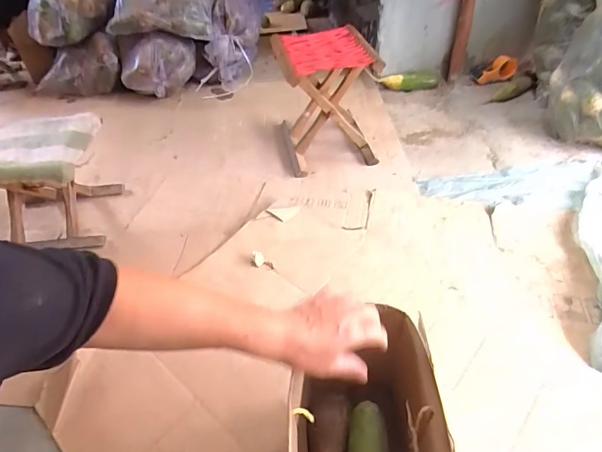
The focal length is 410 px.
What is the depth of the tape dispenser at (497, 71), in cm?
156.2
